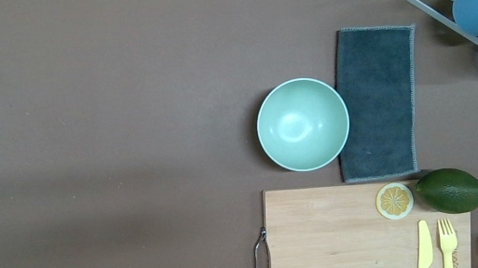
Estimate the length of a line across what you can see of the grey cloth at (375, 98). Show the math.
Actual span: about 23.8 cm
Edges: (374, 27), (378, 180)
Apparent span = sqrt((378 - 374)^2 + (180 - 27)^2) = 153 px
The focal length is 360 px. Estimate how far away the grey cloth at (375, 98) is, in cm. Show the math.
Distance from the camera = focal length * actual span / apparent span = 360 * 23.8 / 153 = 56.0 cm
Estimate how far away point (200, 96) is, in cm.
56.2
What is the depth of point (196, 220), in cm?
57.4
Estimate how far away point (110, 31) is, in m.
0.55
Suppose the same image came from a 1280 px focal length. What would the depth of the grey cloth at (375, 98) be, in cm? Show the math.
Distance from the camera = focal length * actual span / apparent span = 1280 * 23.8 / 153 = 199.1 cm
